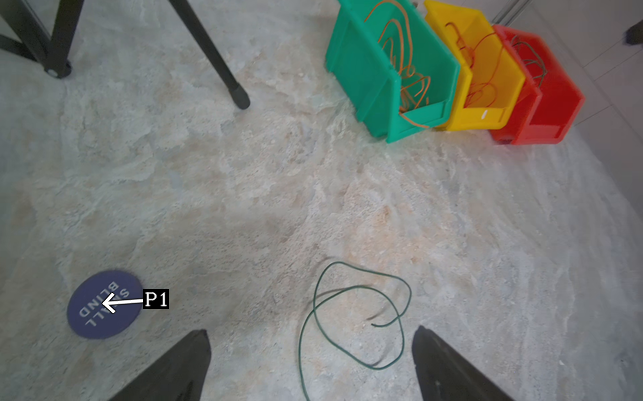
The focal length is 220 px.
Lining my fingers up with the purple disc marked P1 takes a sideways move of 161 mm to the left.
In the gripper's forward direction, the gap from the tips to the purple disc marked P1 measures 62 mm.
